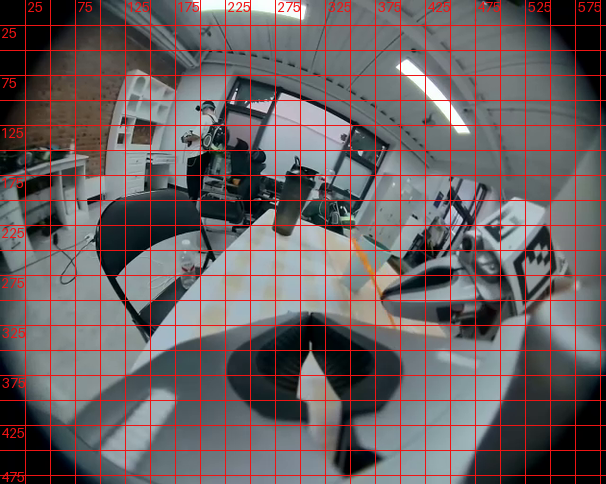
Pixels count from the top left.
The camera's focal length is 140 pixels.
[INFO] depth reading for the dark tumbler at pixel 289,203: 0.4m.
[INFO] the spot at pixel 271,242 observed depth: 0.4m.
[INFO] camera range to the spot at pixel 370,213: 2.8m.
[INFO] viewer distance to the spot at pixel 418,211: 3.1m.
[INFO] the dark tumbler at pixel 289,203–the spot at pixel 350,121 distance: 3.3m.
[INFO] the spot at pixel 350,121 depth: 2.4m.
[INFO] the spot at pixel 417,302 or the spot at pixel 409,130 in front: The spot at pixel 417,302.
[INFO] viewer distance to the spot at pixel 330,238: 0.6m.
